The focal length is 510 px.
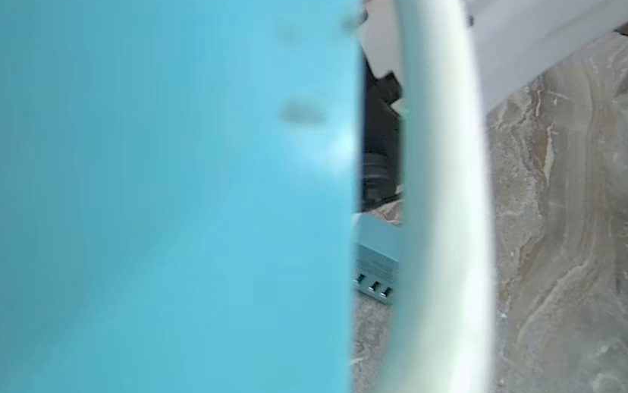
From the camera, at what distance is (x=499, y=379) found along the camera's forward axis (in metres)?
0.453

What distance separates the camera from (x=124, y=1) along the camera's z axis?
4.4 cm

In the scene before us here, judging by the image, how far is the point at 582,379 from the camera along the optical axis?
0.467 metres

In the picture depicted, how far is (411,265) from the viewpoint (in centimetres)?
6.2

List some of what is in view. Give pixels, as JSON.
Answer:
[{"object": "cord", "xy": [436, 123]}, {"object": "strip", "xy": [153, 123]}]

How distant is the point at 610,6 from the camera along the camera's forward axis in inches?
9.33
